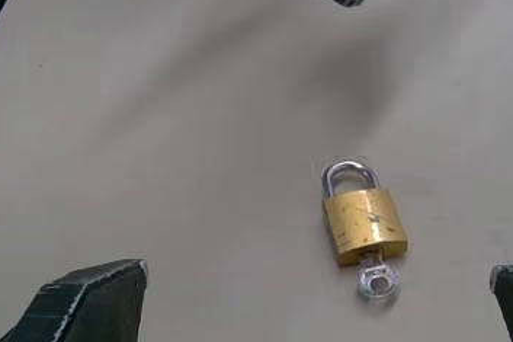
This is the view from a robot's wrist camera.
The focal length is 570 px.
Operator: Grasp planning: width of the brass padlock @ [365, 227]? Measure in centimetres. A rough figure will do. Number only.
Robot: 2
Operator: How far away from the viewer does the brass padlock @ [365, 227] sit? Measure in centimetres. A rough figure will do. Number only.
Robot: 18
